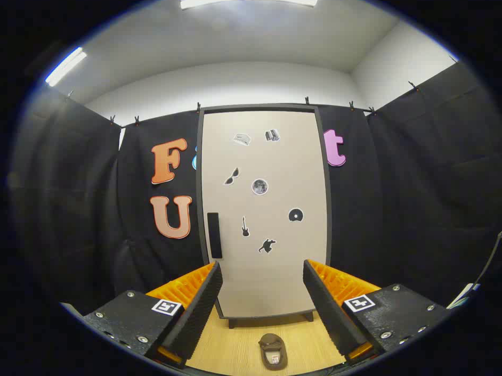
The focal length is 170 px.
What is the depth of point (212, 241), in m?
0.42
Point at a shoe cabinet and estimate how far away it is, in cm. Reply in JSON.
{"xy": [266, 269], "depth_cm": 43.6}
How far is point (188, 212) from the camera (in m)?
0.95
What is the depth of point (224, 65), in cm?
127.2
